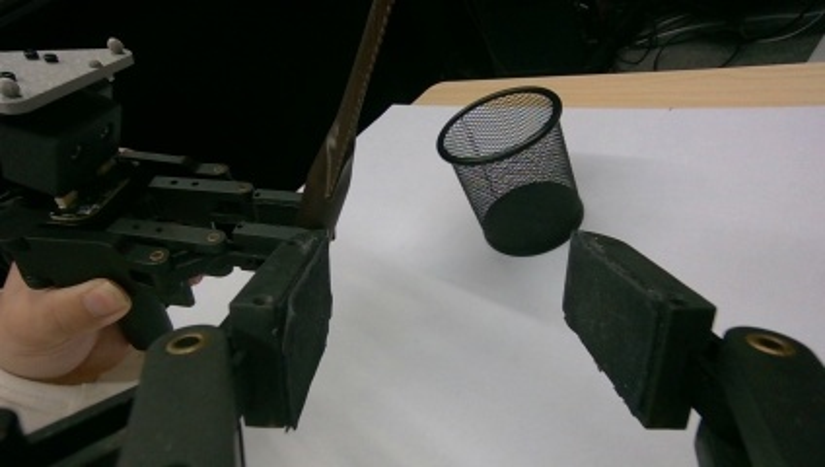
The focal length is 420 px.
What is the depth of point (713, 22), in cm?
153.4
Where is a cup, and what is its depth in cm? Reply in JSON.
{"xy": [510, 170], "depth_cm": 27.6}
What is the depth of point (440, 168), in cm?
47.4
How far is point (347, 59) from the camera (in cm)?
139.8
